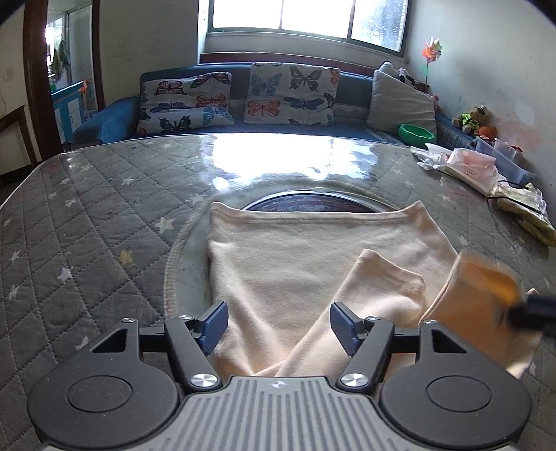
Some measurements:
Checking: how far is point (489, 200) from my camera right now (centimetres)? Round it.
42 cm
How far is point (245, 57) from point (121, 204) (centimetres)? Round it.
202 cm
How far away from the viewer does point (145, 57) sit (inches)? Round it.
52 in
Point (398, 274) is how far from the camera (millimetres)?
235 mm
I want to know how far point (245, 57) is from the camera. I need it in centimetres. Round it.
169 cm
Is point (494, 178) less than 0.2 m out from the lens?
no
